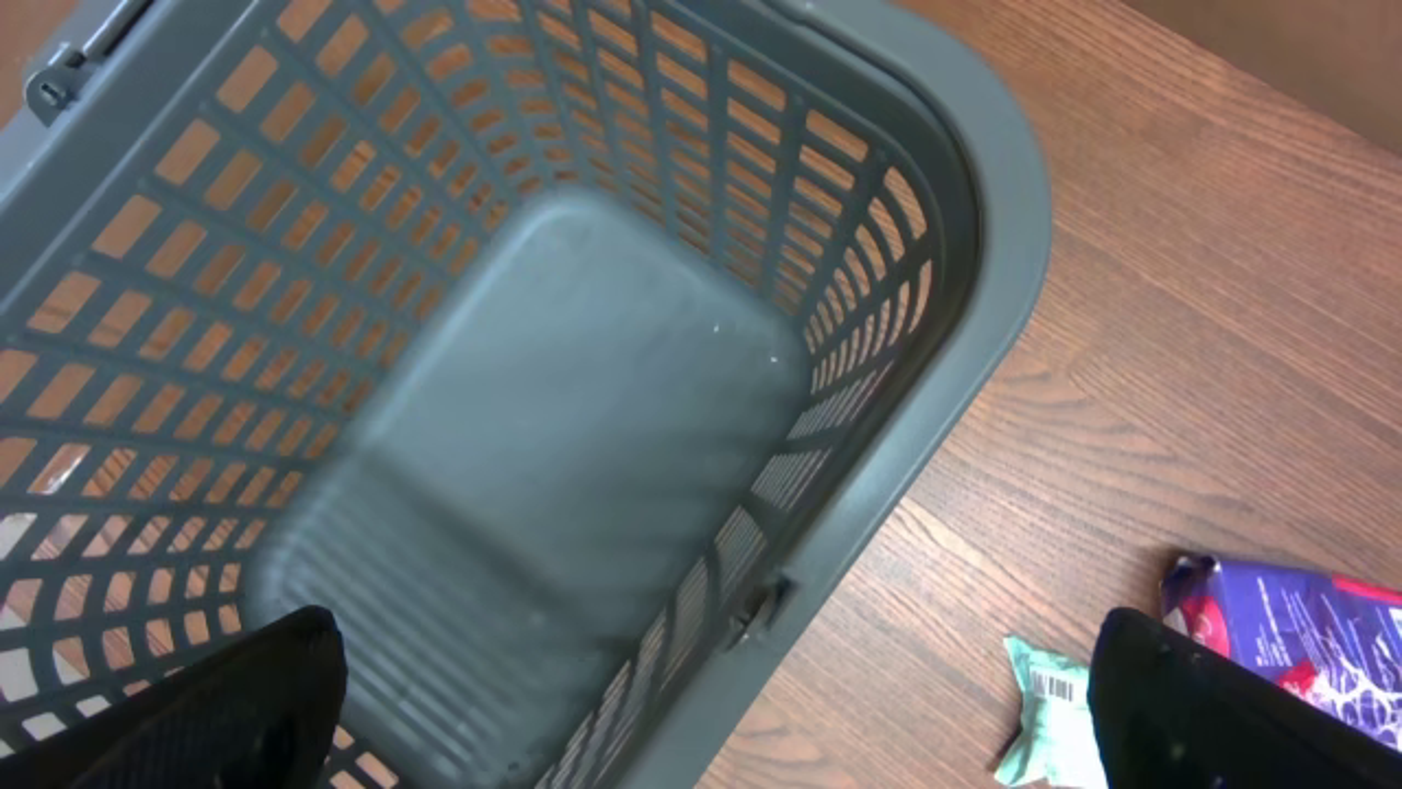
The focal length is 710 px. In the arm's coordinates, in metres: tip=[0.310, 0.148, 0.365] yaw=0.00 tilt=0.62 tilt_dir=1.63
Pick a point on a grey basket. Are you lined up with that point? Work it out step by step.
Grey basket: at (518, 292)
Going straight down, the gripper lands at: (727, 543)
Gap right in the picture ~ -0.140 m
Gap up in the picture ~ 0.162 m
Picture right, in the arm's axes = (cos(yaw), sin(yaw)) = (cos(0.00), sin(0.00)) = (1.000, 0.000)
Picture up, in the arm's axes = (-sin(yaw), cos(yaw)) = (0.000, 1.000)
Move = gap right * picture right + gap up * picture up = -0.140 * (1.000, 0.000) + 0.162 * (0.000, 1.000) = (-0.140, 0.162) m
New position = tip + move = (0.310, 0.148) + (-0.140, 0.162) = (0.170, 0.310) m
Length of the move = sqrt((-0.140)**2 + 0.162**2) = 0.214 m
Lined up (within 0.02 m)? 0.214 >= 0.02, so no
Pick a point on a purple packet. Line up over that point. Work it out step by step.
Purple packet: at (1302, 623)
Going straight down, the gripper lands at: (727, 543)
Gap right in the picture ~ 0.310 m
Gap up in the picture ~ -0.038 m
Picture right, in the arm's axes = (cos(yaw), sin(yaw)) = (cos(0.00), sin(0.00)) = (1.000, 0.000)
Picture up, in the arm's axes = (-sin(yaw), cos(yaw)) = (0.000, 1.000)
Move = gap right * picture right + gap up * picture up = 0.310 * (1.000, 0.000) + (-0.038) * (0.000, 1.000) = (0.310, -0.038) m
New position = tip + move = (0.310, 0.148) + (0.310, -0.038) = (0.620, 0.110) m
Length of the move = sqrt(0.310**2 + (-0.038)**2) = 0.312 m
Lined up before the move (within 0.02 m)? 0.312 >= 0.02, so no
